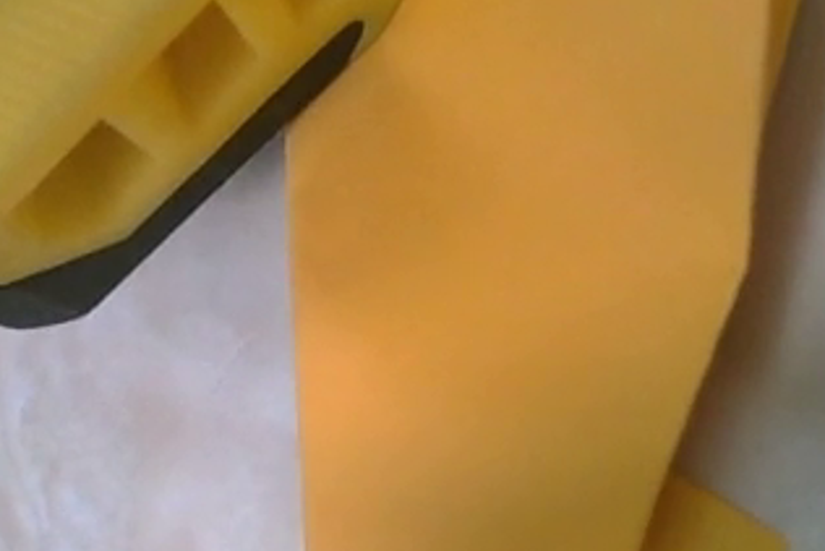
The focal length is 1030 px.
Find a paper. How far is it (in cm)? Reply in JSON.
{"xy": [510, 382], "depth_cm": 6.4}
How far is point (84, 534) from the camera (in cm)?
14.9
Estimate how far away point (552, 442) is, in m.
0.063
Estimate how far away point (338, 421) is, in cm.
7.3
